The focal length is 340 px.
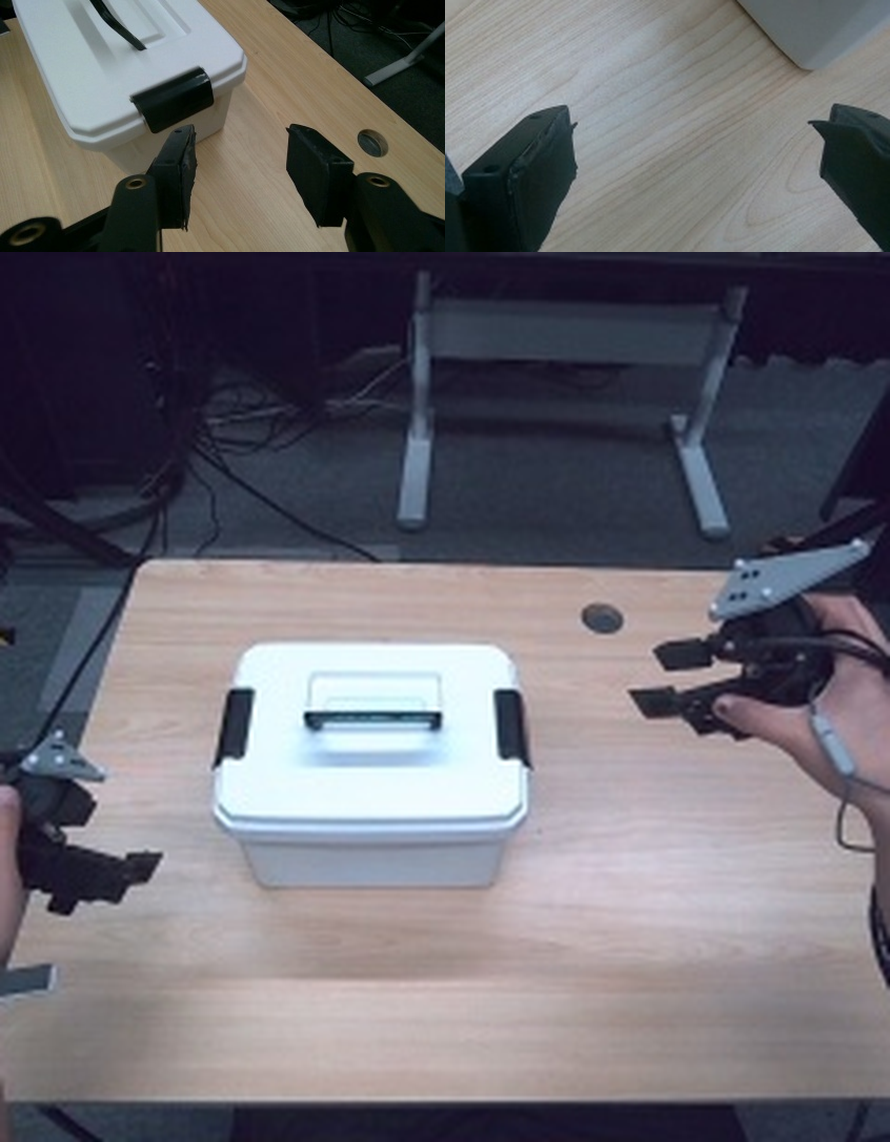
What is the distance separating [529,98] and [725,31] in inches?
5.08

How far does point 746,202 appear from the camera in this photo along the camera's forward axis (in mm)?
189

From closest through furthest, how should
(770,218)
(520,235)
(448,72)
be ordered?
(520,235)
(770,218)
(448,72)

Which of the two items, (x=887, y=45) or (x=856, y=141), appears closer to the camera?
(x=856, y=141)

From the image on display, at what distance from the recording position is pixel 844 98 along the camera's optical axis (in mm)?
203

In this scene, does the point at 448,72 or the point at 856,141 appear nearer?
the point at 856,141

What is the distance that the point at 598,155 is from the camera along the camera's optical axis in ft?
0.645

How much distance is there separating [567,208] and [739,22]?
0.155 meters

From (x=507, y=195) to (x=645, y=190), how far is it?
12.6 centimetres

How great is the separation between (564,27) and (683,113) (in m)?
0.095

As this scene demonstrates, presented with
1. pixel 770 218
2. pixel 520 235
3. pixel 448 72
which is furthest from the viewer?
pixel 448 72

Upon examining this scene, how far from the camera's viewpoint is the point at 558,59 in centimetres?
21.2

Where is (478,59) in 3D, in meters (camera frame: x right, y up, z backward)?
(-0.119, 0.042, -0.212)

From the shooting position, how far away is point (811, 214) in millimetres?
187

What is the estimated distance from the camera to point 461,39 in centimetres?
21.6

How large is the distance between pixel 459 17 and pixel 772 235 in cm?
23.6

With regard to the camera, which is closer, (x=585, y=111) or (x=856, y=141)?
(x=856, y=141)

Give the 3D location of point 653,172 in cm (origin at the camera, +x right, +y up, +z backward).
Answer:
(-0.8, -2.7, -19.4)

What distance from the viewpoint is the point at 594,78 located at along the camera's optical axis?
20.8 centimetres

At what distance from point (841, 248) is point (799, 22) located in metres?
0.125

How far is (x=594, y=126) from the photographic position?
20.1 cm

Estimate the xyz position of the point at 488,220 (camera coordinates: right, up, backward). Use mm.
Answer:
(-38, -20, -71)

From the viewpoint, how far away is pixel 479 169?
0.070m
